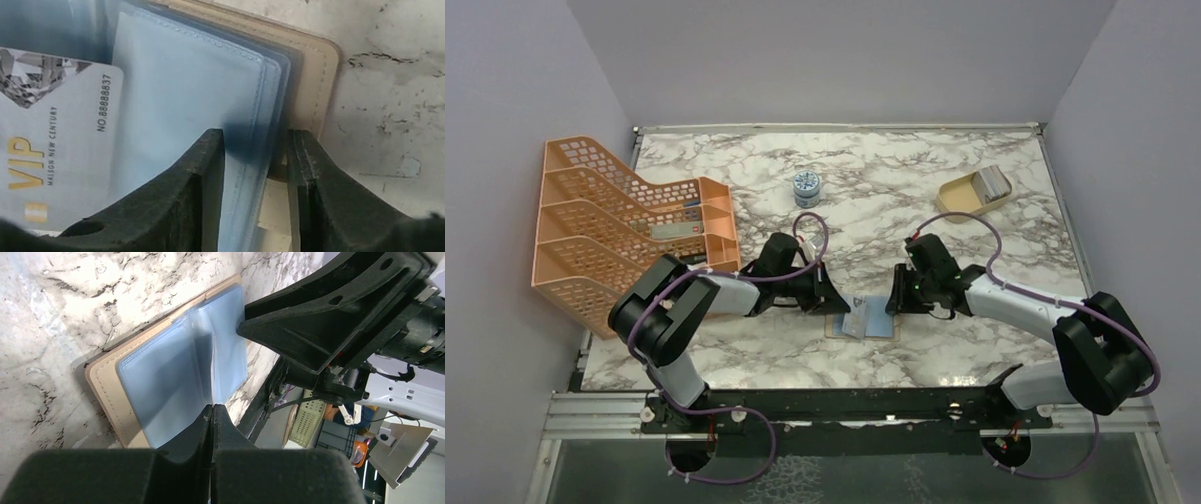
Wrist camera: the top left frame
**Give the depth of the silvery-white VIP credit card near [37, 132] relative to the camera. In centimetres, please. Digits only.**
17.3

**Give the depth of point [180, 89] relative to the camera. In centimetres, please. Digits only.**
15.5

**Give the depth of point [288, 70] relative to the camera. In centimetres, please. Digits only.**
13.7

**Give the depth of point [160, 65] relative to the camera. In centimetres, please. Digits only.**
15.5

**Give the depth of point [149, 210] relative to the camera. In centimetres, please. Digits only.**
8.6

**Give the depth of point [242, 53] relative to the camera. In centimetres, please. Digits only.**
13.9

